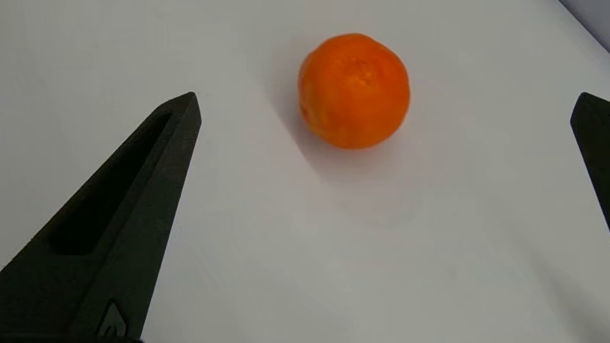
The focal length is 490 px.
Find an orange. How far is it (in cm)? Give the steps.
Position in the image: (353, 76)
Edges: (347, 34), (360, 148)
Apparent span = √((360 − 347)² + (148 − 34)²) = 115 px
Physical span ≈ 7.7 cm
Depth = focal length × physical span / apparent span = 490 × 7.7 / 115 = 32.8 cm
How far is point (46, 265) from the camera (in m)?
0.075
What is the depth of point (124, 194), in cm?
9.6
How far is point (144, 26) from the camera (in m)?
0.387
